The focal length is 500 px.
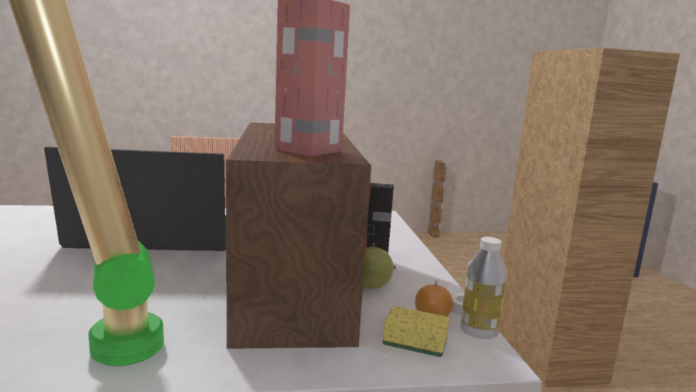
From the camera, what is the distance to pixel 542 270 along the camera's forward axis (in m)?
2.249

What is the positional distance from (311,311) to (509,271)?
204.6 cm

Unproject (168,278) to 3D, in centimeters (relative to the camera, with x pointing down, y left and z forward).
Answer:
(15.1, 32.9, 92.2)

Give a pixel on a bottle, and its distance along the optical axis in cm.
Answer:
[484,292], 75.9 cm

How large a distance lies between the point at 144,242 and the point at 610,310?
195.5 cm

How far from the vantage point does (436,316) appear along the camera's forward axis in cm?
75.7

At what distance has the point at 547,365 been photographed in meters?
2.198

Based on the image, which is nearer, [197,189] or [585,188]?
[197,189]

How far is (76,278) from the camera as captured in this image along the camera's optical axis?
2.953ft

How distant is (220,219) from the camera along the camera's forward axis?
1.043 metres

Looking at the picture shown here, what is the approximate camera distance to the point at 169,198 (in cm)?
101.7

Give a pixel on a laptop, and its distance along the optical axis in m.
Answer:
(155,199), 1.015 m

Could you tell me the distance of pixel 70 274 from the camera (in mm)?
918

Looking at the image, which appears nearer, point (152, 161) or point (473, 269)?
point (473, 269)

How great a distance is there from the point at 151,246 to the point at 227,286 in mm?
443

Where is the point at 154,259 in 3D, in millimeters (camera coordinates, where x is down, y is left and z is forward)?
(127, 386, 1008)

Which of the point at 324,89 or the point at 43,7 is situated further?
the point at 324,89

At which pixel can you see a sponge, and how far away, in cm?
[415, 330], 72.0 cm

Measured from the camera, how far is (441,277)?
1004 millimetres

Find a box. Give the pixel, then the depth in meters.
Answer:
(311, 76), 0.680 meters

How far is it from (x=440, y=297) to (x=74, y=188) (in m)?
0.541
